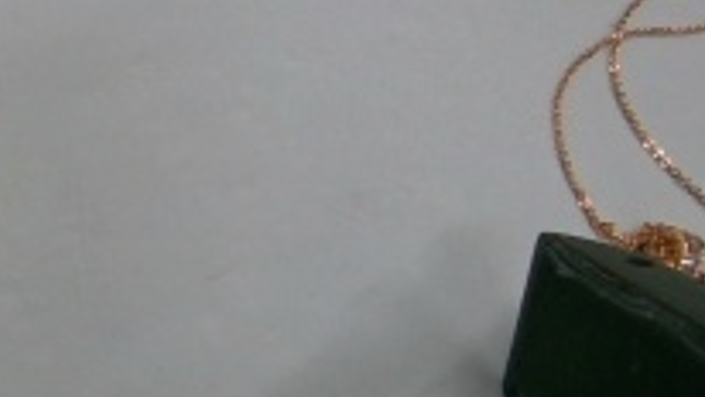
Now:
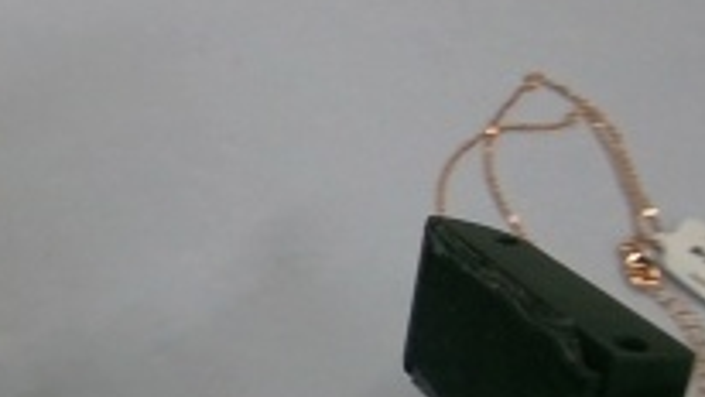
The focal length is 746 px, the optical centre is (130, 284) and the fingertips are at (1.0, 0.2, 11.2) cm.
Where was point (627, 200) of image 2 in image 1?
out of view
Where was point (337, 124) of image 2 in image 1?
[422, 33]
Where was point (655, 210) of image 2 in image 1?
out of view
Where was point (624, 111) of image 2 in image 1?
out of view
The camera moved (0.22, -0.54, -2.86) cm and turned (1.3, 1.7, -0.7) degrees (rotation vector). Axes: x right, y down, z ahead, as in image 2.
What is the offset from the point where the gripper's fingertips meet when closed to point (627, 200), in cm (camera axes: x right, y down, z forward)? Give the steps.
Match in image 1: out of view, so can't triangulate
Depth by eye ≈ 15.0 cm
Right of the camera = (x - centre x) · depth / focal length = (627 - 130) · 15.0 / 746 = 10.0 cm
Down from the camera = (y - centre y) · depth / focal length = (200 - 284) · 15.0 / 746 = -1.7 cm
From the fingertips = (right, down, depth) - fingertips = (10.0, -1.7, 15.0) - (1.0, 0.2, 11.2) = (9.0, -1.9, 3.8) cm
Is that point where the fingertips would close? no
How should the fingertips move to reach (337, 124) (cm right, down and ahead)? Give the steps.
Match in image 1: (422, 33)
Lens distortion: small
Corrected for the turn = (422, 33) rotated by (-1.3, -1.7, 0.7) degrees = (398, 58)
Disparity in y = 58 - 124 = -66 px
Pixels from centre = 58 - 284 = -226 px
Depth = (focal length · move down - pixels from centre · move ahead) / disparity = (746 · (-0.54) - (-226) · (-2.86)) / (-66) = (-402.84 - 646.36) / (-66) = -1049.2 / (-66) = 15.9 cm
Right of the camera = (x - centre x) · depth / focal length = (337 - 130) · 15.9 / 746 = 4.4 cm
Down from the camera = (y - centre y) · depth / focal length = (124 - 284) · 15.9 / 746 = -3.4 cm
From the fingertips = (right, down, depth) - fingertips = (4.4, -3.4, 15.9) - (1.0, 0.2, 11.2) = (3.4, -3.6, 4.7) cm
Is that point where the fingertips would close? no
